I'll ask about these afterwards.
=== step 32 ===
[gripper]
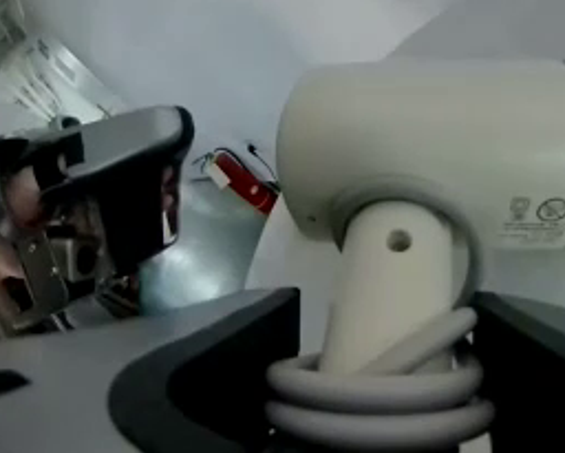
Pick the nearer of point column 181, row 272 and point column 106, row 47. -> Point column 106, row 47
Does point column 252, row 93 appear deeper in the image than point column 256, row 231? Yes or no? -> No
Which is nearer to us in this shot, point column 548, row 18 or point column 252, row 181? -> Point column 548, row 18
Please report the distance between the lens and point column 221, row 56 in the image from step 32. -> ~0.99 m
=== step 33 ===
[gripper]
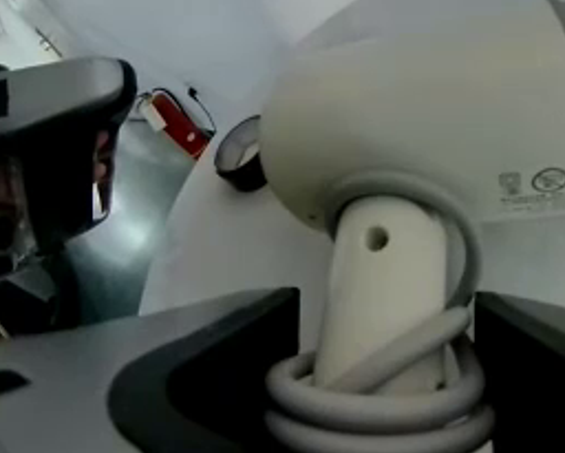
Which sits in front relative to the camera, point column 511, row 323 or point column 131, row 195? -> Point column 511, row 323
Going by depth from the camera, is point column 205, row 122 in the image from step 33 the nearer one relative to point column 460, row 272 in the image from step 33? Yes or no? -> No
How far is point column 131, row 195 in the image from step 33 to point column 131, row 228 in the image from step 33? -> ~0.23 m
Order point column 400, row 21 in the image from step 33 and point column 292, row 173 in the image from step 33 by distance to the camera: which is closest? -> Point column 292, row 173 in the image from step 33
